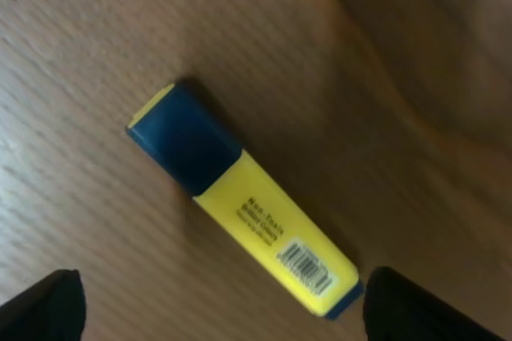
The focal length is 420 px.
Prompt: How big is the gap between the gripper tips and the yellow highlighter at 245,216?
Response: 5.6 cm

